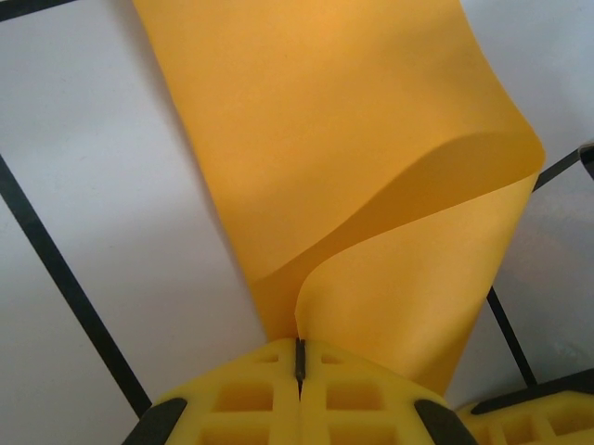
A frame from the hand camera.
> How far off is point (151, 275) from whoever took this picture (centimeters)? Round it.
approximately 9 cm
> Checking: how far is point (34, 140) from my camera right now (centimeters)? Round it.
approximately 8 cm
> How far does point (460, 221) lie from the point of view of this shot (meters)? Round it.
approximately 0.10 m
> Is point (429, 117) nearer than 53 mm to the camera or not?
no
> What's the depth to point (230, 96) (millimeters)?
approximately 90 mm
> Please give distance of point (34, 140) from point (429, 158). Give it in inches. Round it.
approximately 4 in
